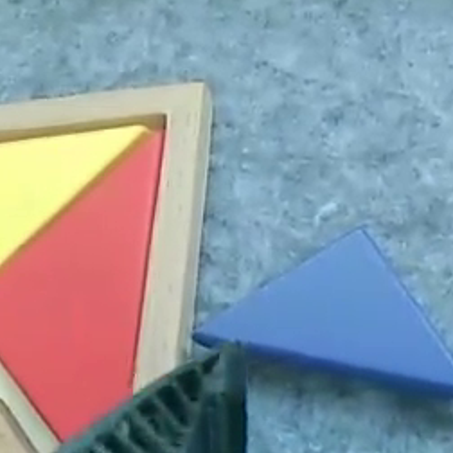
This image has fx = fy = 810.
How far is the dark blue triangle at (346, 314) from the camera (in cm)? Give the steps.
Physical size: about 3.4 cm
Endpoints: (334, 372), (365, 230)
Size in pixels = sqrt((365 - 334)^2 + (372 - 230)^2) = 145 px
Distance = focal length * physical size / size in pixels = 810 * 3.4 / 145 = 19.0 cm
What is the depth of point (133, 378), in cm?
18.5
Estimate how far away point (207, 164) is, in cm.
21.5
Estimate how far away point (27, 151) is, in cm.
22.0
